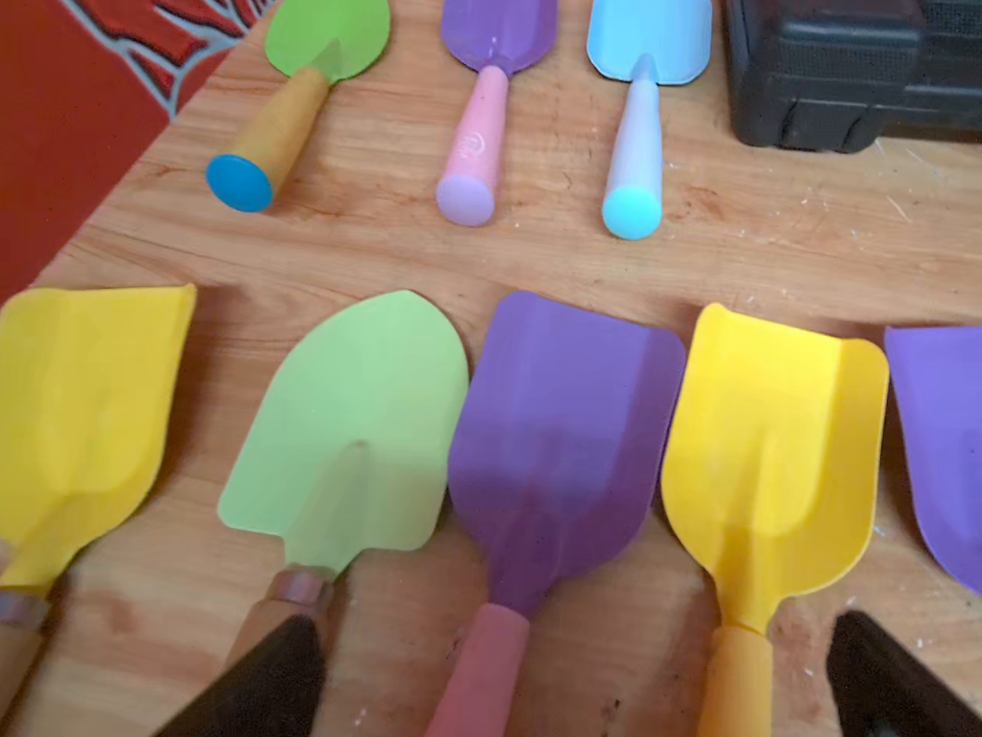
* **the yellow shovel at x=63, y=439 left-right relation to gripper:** left
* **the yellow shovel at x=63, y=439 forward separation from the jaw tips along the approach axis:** 91 millimeters
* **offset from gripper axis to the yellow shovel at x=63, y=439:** left by 181 millimeters, then down by 26 millimeters
